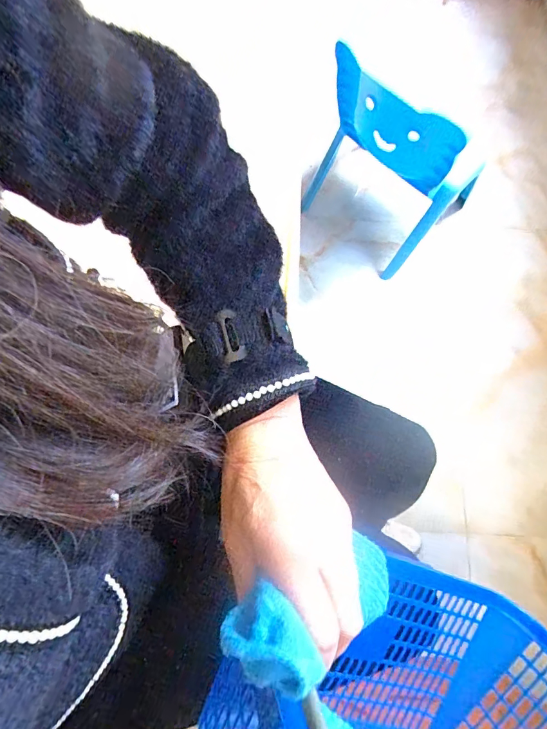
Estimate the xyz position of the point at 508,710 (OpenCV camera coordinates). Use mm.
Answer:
(222, 328, 388)

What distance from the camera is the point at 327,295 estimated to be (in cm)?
125.9

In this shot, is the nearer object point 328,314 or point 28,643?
point 28,643

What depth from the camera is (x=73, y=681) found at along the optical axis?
0.252 meters

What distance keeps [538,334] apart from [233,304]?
3.927 feet

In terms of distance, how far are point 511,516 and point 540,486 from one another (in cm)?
11.6

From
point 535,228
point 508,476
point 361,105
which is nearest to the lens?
point 361,105

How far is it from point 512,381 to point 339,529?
1.144 m

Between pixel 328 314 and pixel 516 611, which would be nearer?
pixel 516 611

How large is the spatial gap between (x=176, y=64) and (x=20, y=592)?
0.271 meters

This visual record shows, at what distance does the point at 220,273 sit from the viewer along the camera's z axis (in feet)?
0.832

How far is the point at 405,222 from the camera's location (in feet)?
3.939

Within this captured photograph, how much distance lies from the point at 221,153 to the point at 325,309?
1.046 meters

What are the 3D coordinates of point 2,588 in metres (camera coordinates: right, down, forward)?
(-0.094, 0.078, 0.142)

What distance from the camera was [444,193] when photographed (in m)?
0.902

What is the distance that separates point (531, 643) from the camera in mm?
396

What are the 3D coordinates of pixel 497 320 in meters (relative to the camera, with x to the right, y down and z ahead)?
(0.654, -0.130, 1.195)

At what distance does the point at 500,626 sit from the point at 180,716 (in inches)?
12.46

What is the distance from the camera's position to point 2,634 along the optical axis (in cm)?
15.0

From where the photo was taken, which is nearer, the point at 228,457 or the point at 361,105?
the point at 228,457

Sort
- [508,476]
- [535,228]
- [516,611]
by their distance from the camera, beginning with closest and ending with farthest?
[516,611], [508,476], [535,228]

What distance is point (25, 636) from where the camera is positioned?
0.157 meters

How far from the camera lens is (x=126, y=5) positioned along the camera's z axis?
0.213m
